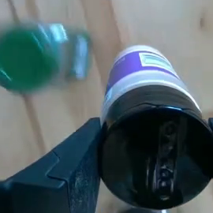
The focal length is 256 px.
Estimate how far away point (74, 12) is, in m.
0.259
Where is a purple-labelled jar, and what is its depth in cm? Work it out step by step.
Pixel: (145, 113)
Edge pixels: (101, 125), (210, 129)
Size in pixels = √((210 - 101)² + (129 - 125)²) = 109 px
Physical size ≈ 3.9 cm
Distance = focal length · physical size / size in pixels = 256 · 3.9 / 109 = 9.2 cm
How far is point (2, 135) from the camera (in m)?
0.285
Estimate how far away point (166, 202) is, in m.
0.097
